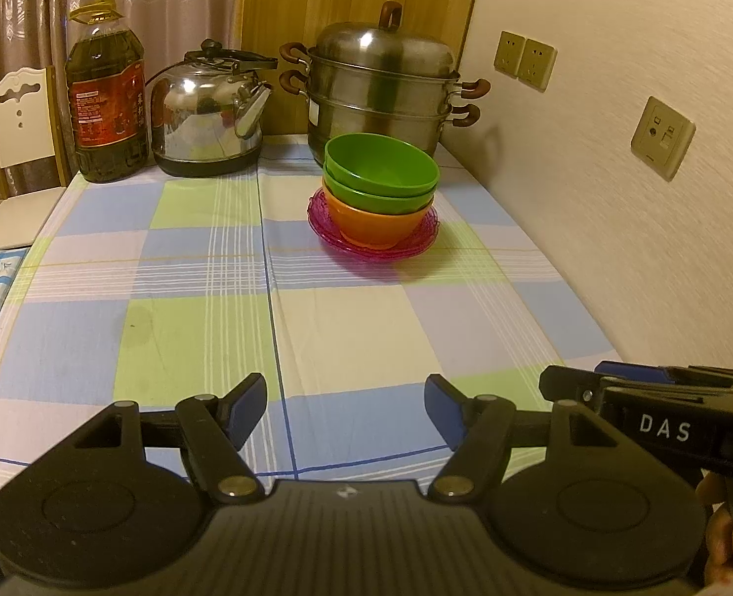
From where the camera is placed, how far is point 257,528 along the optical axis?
4.9cm

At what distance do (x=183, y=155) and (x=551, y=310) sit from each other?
2.213ft

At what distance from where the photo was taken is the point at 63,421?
10.38 inches

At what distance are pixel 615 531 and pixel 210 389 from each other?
0.36 m

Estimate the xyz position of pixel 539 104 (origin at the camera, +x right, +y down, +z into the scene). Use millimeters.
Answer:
(326, -356, 563)

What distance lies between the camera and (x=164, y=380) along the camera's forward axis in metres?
0.33

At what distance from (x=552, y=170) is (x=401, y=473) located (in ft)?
1.81

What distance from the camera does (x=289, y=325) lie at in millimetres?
412

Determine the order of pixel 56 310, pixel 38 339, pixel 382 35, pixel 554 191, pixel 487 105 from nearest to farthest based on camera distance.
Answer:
pixel 38 339
pixel 56 310
pixel 382 35
pixel 554 191
pixel 487 105

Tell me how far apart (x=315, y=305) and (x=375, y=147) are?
249 millimetres

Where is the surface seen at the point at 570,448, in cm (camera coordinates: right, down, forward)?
(4.5, 3.3, 6.7)

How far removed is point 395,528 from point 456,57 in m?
0.96

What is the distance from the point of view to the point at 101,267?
1.362 feet

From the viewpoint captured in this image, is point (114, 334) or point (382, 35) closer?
point (114, 334)

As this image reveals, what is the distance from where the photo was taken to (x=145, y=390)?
318mm

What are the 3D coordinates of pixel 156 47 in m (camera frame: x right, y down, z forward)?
(-0.885, -1.077, 1.117)

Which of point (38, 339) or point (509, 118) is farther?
point (509, 118)

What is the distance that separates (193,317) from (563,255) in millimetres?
581

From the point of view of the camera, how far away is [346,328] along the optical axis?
42.4 centimetres

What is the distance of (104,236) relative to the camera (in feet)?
1.50

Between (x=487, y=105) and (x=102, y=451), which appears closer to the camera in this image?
(x=102, y=451)

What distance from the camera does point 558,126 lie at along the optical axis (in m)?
0.53

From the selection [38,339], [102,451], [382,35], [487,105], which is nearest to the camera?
[102,451]
